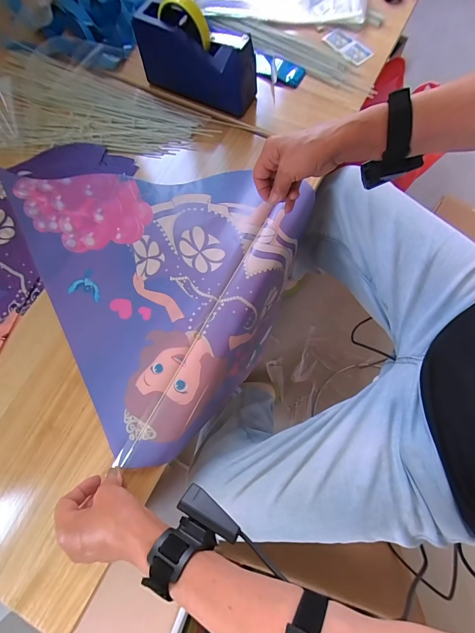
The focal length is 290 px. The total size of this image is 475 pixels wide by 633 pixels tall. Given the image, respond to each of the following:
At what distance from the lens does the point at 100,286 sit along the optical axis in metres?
0.467

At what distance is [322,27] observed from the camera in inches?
23.65

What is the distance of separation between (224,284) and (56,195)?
332 mm

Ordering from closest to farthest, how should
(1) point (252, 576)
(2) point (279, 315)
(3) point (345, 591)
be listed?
(1) point (252, 576) → (3) point (345, 591) → (2) point (279, 315)

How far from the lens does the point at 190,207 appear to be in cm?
50.4

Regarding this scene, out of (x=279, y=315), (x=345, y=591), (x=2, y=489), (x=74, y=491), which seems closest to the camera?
(x=74, y=491)

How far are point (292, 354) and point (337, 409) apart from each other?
0.507 meters

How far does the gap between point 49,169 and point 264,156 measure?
39.7 centimetres

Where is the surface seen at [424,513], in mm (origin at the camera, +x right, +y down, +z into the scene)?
(227, 240, 329)

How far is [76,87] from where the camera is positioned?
0.600 m

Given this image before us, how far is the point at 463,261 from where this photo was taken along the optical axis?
42.1cm

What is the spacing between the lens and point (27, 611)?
0.335 meters

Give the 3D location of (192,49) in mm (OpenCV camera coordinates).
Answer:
(-71, -427, 501)

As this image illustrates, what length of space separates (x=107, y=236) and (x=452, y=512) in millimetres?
613

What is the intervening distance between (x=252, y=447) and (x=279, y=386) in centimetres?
46.4

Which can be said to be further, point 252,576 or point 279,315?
point 279,315

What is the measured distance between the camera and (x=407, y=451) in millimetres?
338

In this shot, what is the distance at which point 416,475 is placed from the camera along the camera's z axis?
326 millimetres

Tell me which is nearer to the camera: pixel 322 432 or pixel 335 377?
pixel 322 432

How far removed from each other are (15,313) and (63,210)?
18.6cm

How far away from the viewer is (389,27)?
1.953 ft

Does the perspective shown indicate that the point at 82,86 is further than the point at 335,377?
No

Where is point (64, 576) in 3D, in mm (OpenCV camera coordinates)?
(-215, 325, 346)
